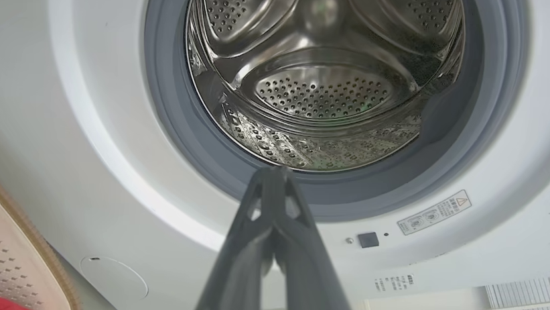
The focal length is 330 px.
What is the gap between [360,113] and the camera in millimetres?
738

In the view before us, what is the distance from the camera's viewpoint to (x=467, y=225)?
0.37 metres

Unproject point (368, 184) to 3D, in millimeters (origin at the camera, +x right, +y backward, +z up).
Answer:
(110, -392, -36)

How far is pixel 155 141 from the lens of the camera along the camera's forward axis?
0.38 meters

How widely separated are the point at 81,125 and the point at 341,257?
1.136ft

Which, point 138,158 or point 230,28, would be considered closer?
point 138,158

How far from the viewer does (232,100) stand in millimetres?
738

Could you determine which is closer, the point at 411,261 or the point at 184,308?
the point at 411,261

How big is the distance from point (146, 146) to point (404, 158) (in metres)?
0.30

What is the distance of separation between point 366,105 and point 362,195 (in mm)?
387

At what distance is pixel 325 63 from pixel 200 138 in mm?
396

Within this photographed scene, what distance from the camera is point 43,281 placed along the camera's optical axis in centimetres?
38.0

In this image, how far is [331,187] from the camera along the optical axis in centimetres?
41.3

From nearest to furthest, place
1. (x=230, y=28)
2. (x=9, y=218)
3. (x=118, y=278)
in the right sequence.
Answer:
(x=9, y=218) → (x=118, y=278) → (x=230, y=28)

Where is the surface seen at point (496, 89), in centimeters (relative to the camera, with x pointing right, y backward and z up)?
(19.2, -28.4, 5.7)

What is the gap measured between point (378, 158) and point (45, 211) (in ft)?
1.47

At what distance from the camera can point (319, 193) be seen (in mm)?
410

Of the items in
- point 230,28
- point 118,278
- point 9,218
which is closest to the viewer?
point 9,218

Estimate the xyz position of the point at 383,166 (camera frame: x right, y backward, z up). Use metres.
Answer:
(0.132, -0.402, -0.014)

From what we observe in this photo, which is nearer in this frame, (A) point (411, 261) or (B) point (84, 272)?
(A) point (411, 261)

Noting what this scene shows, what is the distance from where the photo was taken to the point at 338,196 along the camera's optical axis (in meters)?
0.40

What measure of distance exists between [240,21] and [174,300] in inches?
20.69

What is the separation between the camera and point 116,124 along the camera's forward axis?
0.37 m
